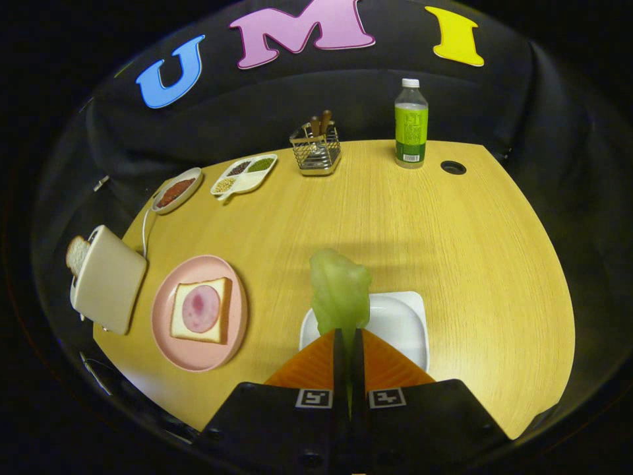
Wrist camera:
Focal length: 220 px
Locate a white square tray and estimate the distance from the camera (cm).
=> (402,323), 20.3cm
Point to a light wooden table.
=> (451,237)
